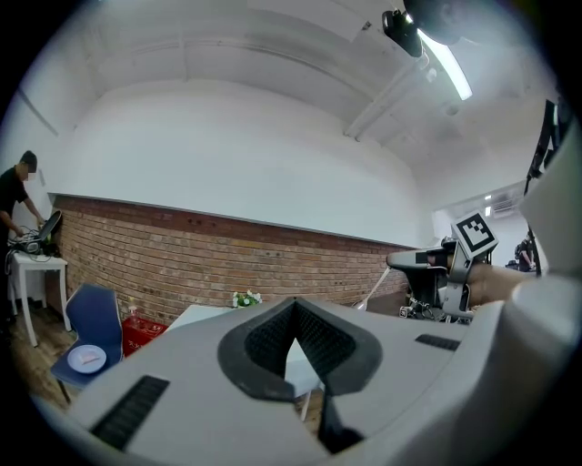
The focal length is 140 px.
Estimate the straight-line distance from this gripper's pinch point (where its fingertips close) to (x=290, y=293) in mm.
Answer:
1069

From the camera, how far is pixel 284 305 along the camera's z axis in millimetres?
94

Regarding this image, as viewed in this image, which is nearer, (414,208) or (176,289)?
(176,289)

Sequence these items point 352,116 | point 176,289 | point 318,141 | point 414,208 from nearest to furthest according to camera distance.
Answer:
point 176,289, point 318,141, point 352,116, point 414,208

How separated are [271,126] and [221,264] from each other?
1293mm

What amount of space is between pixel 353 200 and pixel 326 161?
475mm

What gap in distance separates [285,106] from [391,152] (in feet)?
6.45

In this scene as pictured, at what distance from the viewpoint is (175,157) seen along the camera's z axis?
2.599 ft

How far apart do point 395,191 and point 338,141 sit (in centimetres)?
109.3

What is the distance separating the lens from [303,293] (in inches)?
43.74

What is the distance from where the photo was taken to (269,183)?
40.08 inches

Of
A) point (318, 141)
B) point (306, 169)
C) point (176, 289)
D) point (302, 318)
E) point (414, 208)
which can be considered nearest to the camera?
point (302, 318)

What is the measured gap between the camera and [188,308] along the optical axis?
0.73 metres

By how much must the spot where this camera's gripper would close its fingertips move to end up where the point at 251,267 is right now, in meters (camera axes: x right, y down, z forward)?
(-0.310, 0.221, 0.900)

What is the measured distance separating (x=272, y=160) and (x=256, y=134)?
313 millimetres

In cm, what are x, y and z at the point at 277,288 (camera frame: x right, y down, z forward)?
(-10.5, 46.2, 104.8)

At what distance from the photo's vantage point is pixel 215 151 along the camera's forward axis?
0.91 meters

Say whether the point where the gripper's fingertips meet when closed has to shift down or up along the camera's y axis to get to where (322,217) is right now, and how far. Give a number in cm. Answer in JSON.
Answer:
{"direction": "up", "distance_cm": 16.6}

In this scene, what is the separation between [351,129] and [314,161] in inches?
34.08

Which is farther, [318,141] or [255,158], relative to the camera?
[318,141]

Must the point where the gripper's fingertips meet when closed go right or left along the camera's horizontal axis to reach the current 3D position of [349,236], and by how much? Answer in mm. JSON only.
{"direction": "right", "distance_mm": 541}

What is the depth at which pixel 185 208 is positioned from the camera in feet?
2.58

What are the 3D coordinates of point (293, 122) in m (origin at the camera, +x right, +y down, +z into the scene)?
(0.025, -1.143, 1.215)

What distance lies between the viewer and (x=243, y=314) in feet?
0.25

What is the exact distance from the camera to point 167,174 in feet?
2.49

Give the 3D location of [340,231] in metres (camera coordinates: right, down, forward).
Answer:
(0.440, 0.002, 1.176)

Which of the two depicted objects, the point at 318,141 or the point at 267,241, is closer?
the point at 267,241
